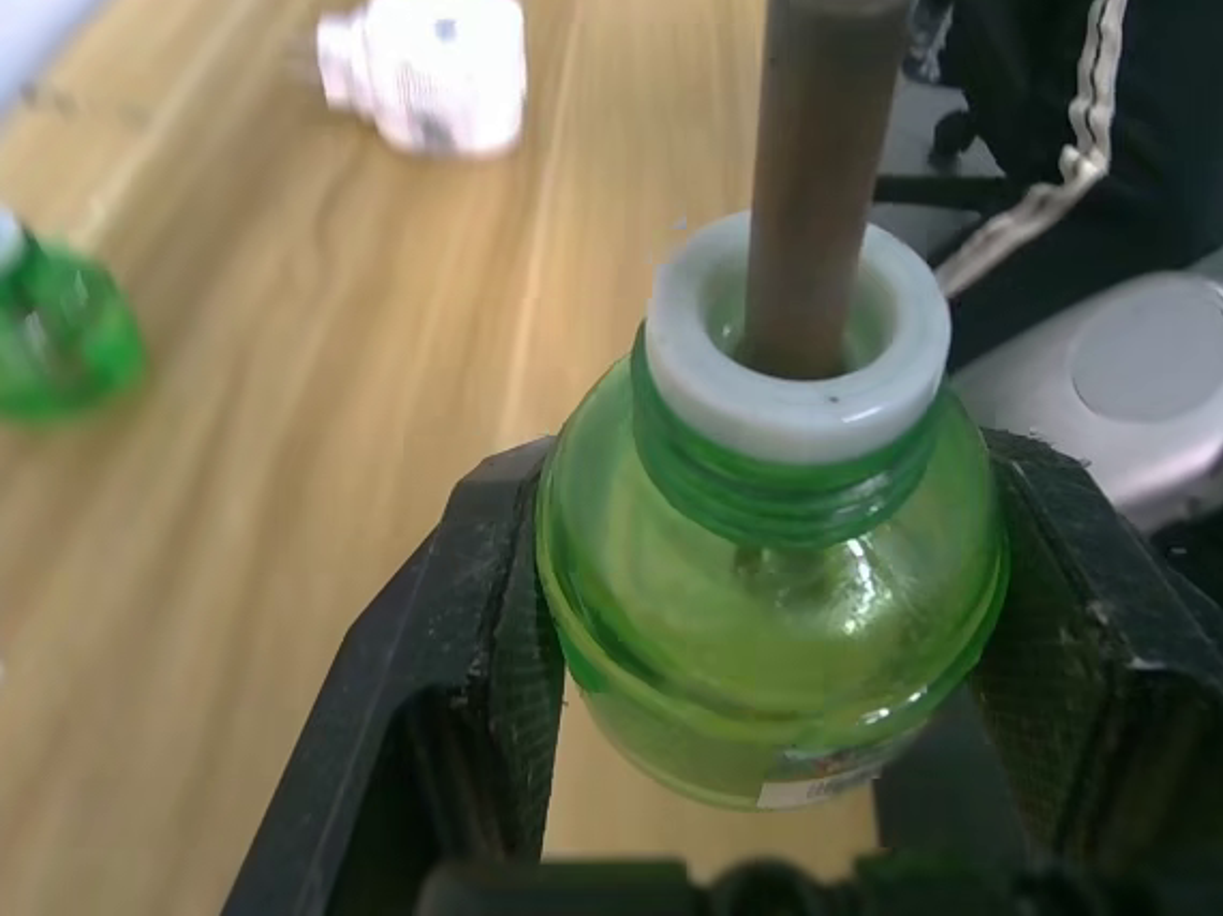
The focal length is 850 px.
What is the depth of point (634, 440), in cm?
6.9
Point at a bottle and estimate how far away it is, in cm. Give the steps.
Location: (775, 552)
Edge pixels: (688, 244), (839, 790)
Size in pixels = sqrt((839 - 688)^2 + (790 - 244)^2) = 566 px
Physical size: about 4.7 cm
Distance from the camera = focal length * physical size / size in pixels = 850 * 4.7 / 566 = 7.1 cm
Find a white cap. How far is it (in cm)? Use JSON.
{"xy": [846, 417], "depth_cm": 5.7}
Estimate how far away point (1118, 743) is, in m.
0.062
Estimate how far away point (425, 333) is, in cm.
25.9
